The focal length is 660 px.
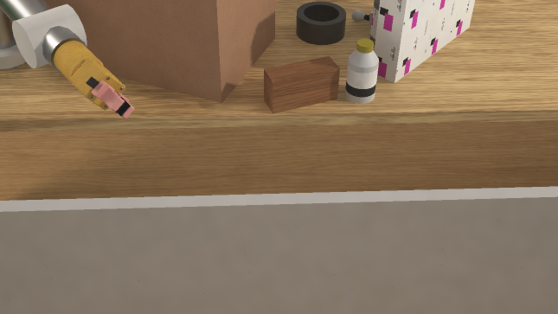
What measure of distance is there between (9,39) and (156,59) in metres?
0.31

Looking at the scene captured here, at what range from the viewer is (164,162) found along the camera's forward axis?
2.21 m

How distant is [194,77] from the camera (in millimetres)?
1213

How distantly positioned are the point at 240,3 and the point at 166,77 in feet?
0.65

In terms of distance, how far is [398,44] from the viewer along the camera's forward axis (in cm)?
122.8

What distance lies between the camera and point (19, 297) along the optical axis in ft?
3.08

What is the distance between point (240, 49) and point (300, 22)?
19.9cm

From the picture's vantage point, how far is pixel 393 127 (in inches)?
93.22

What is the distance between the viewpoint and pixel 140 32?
119.6 centimetres

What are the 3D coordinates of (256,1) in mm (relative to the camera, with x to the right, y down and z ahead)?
(-43, -299, 1256)

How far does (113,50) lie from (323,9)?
468 millimetres

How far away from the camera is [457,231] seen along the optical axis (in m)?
0.89

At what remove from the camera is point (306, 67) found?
3.920 feet

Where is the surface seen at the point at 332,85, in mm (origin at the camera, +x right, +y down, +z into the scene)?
(99, -133, 1214)
